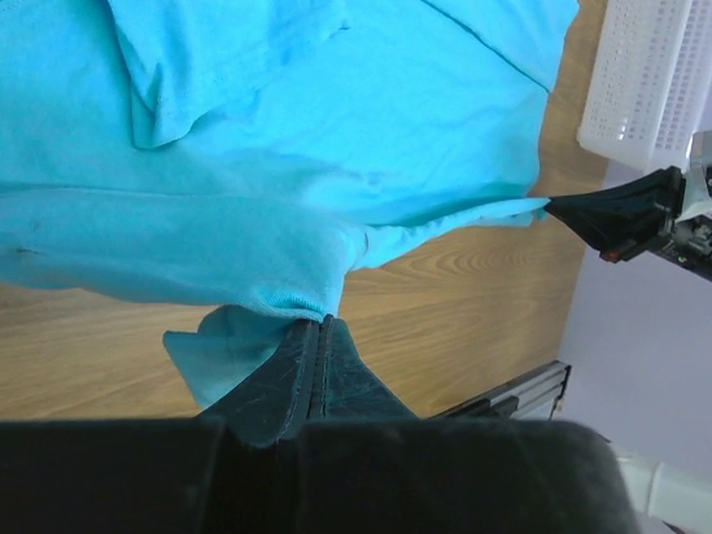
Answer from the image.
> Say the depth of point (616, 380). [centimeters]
90.6 cm
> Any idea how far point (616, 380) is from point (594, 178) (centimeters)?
36.5 cm
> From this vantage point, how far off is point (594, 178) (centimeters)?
81.2 cm
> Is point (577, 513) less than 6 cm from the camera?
Yes
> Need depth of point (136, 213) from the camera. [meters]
0.211 m
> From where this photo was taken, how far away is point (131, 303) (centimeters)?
27.1 cm
